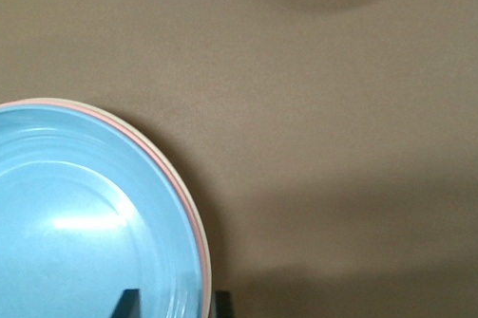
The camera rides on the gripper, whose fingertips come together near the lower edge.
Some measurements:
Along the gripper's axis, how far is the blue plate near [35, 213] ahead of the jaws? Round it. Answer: About 7 centimetres along the axis.
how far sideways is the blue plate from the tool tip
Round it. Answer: I'd say 9 centimetres to the left.
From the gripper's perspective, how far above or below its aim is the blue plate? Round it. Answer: 3 centimetres up.
